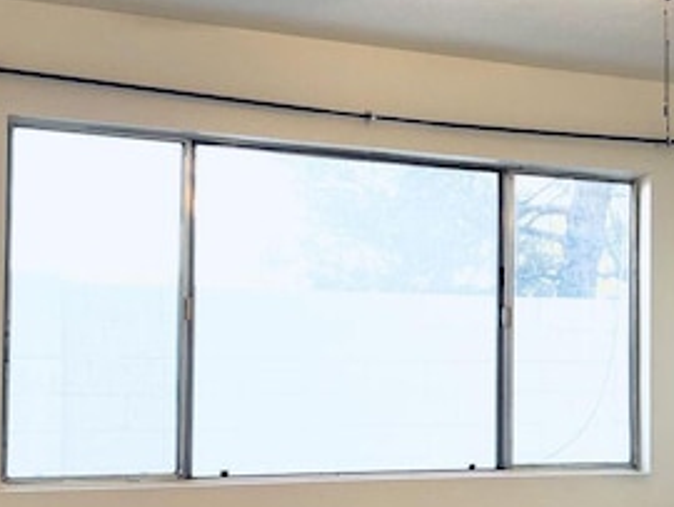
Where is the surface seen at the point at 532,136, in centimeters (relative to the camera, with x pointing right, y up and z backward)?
(73, 43, -438)

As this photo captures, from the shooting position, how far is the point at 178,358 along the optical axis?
13.0ft

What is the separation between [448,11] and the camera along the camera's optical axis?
3758 mm

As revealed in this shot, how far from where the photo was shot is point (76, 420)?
3.84 metres

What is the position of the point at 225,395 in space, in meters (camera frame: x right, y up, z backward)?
(-0.37, -0.48, -4.02)

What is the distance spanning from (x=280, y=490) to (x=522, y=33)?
172 cm

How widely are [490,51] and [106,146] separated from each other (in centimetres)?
136

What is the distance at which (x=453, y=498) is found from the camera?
4141mm

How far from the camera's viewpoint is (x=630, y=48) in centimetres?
413

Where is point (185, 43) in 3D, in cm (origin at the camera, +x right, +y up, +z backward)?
(-49, 68, -397)

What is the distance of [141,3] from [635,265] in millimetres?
2099

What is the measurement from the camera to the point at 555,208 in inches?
178

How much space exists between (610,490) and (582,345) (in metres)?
0.56

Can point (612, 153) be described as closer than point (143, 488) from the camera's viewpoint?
No

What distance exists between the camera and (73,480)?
3790 millimetres

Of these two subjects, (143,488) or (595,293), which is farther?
(595,293)

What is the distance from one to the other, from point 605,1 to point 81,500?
2219 mm

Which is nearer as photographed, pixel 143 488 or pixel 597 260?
pixel 143 488

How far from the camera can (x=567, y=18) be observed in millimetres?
3789

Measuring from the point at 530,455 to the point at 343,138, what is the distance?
4.48 ft

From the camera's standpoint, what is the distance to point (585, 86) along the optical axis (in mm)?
4482
